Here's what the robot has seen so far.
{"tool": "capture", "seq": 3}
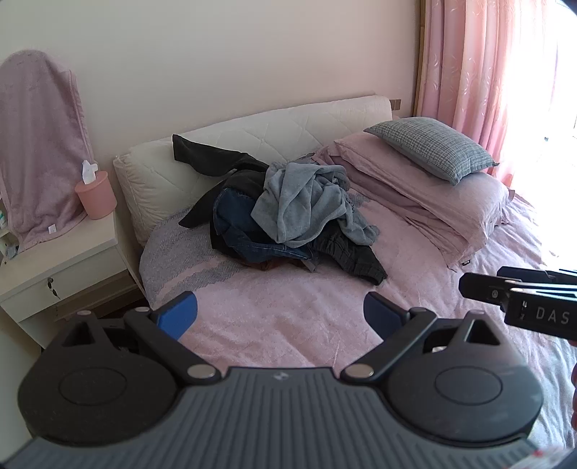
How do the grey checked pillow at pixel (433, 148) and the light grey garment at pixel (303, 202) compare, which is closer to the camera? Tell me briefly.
Should be the light grey garment.
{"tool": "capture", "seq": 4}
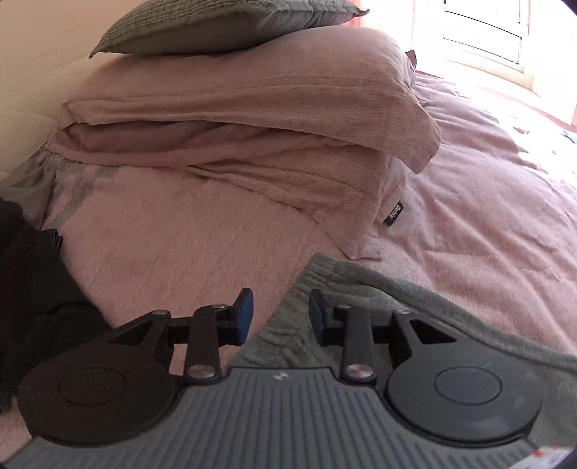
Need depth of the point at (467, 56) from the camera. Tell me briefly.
That's 147.9cm.
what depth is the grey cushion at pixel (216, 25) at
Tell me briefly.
25.9cm, roughly.
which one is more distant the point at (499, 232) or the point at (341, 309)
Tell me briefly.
The point at (499, 232) is further away.
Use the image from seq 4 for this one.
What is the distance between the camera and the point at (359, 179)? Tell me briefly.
About 25.1cm.
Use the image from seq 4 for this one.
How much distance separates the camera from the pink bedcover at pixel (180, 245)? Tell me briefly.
Close to 25.3cm.
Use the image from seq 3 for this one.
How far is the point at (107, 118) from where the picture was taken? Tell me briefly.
Looks like 78.4cm.
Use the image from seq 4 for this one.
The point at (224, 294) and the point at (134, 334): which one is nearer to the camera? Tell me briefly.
Looks like the point at (134, 334).
